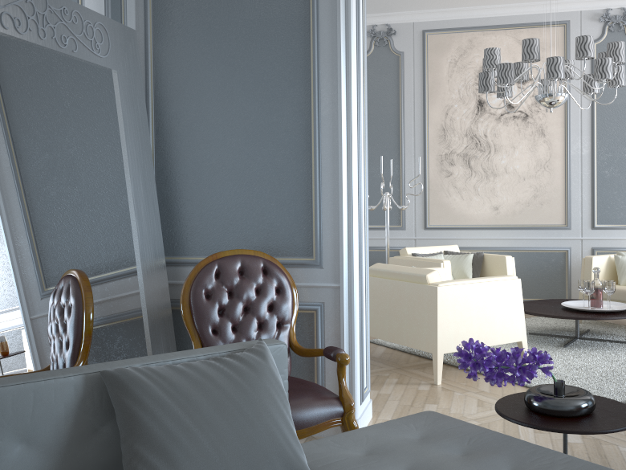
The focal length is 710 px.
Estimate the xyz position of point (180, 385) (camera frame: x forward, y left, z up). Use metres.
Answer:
(1.52, 0.28, -0.32)

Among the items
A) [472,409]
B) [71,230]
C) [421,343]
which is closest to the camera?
[71,230]

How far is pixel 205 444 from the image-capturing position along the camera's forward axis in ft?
4.86

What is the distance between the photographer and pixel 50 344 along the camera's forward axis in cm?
235

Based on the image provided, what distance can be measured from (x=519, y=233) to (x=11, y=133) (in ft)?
16.4

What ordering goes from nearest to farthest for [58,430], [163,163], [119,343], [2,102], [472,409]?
[58,430] < [2,102] < [119,343] < [163,163] < [472,409]

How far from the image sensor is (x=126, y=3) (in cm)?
313

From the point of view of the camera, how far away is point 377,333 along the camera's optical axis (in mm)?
4444

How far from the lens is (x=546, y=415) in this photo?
208 centimetres

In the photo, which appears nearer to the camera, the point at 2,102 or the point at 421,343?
the point at 2,102

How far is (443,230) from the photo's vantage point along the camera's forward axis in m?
6.55

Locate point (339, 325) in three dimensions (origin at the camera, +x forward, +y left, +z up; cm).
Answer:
(309, -11, -39)

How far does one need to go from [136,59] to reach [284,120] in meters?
0.70

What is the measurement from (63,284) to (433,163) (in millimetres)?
4604

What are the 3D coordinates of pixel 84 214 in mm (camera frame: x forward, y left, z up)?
(2627, 837, 74)

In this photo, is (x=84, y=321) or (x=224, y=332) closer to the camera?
(x=84, y=321)

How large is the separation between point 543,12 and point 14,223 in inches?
210

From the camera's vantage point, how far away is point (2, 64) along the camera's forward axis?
89.3 inches

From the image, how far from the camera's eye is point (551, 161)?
20.6 feet

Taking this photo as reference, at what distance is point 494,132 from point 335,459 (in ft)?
16.5

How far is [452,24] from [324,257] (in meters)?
4.09

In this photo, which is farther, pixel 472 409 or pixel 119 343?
pixel 472 409

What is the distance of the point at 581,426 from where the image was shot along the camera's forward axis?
1.99m
